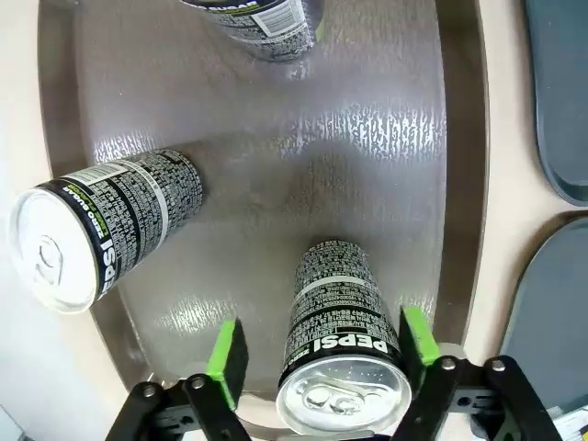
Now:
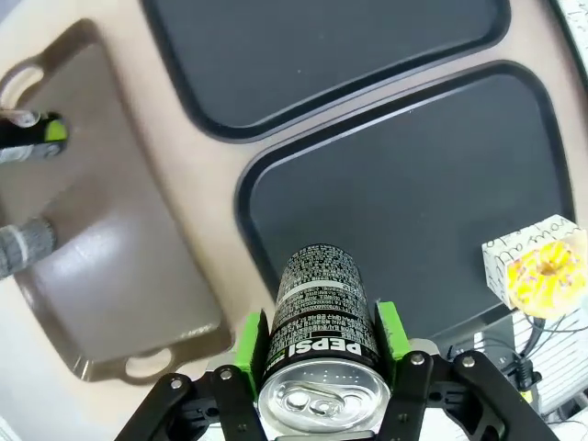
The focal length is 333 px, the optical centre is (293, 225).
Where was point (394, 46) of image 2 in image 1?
out of view
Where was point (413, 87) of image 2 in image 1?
out of view
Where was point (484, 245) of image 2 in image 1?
out of view
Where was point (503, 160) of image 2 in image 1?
out of view
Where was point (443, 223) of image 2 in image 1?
out of view
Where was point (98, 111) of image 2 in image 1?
[400, 39]
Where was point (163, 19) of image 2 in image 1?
out of view
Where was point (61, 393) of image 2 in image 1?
[72, 386]
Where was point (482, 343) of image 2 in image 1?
hidden
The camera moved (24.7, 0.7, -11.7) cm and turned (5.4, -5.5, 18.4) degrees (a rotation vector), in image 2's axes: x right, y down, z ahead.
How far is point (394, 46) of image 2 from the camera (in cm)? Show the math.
In image 1: out of view, so can't triangulate
Depth by eye ≈ 26.1 cm
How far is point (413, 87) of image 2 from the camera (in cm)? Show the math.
In image 1: out of view, so can't triangulate
Depth by eye ≈ 26.9 cm
